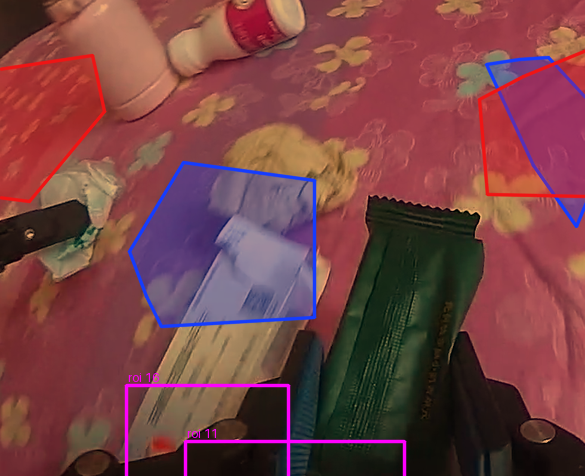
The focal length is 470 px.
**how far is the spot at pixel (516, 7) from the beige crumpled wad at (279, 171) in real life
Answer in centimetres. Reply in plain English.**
Best guess: 20.7 centimeters.

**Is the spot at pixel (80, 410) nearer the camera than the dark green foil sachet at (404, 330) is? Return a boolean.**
False

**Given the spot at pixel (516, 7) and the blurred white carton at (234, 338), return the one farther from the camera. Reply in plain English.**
the spot at pixel (516, 7)

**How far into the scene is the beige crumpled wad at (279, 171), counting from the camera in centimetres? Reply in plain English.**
Approximately 20.4 centimeters.

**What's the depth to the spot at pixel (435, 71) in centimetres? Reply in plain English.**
Roughly 25.4 centimeters.

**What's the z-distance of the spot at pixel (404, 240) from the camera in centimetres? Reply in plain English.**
Roughly 12.8 centimeters.

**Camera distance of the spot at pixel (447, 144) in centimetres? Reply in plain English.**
Somewhere near 21.8 centimeters.

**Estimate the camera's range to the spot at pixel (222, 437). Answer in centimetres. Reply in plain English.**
Looks like 8.2 centimeters.

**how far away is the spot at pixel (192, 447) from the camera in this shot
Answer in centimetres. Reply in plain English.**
I'd say 8.0 centimeters.

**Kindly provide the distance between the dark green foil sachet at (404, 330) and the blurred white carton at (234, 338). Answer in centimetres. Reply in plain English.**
Somewhere around 9.1 centimeters.

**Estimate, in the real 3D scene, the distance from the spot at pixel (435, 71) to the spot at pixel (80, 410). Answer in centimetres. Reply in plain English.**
About 28.4 centimeters.

